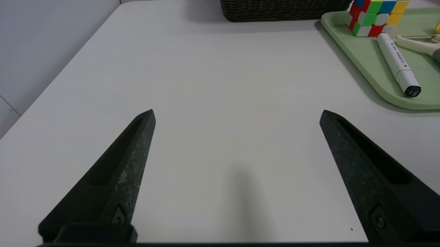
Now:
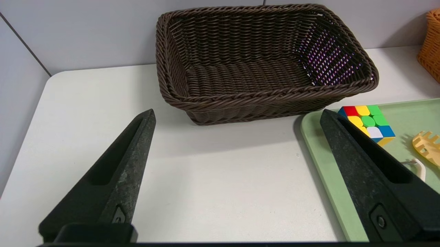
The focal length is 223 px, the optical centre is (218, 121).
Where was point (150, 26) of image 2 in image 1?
out of view
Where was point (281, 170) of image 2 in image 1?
[301, 43]
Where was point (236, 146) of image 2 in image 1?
[262, 32]
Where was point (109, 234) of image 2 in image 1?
on the gripper
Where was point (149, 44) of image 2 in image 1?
out of view
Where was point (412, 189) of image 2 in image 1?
on the gripper
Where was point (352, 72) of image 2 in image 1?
out of view
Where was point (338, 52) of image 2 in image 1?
out of view
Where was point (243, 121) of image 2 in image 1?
[270, 20]
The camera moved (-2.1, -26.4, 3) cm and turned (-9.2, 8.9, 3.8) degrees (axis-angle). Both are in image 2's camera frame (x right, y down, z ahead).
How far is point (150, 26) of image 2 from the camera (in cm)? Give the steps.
Same point in image 1: out of view, so can't triangulate
Estimated depth ≈ 37.9 cm
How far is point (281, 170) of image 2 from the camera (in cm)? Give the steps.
Same point in image 1: (301, 43)
Lens distortion: small
Corrected for the turn = (301, 43) rotated by (9.2, -8.9, -3.8) degrees = (261, 0)
Disparity in y = 0 - 170 = -170 px
Pixels from centre = 0 - 121 = -121 px
Depth = (focal length * move down - pixels from centre * move ahead) / disparity = (223 * (-26.4) - (-121) * 3) / (-170) = (-5887.2 - (-363)) / (-170) = -5524.2 / (-170) = 32.5 cm
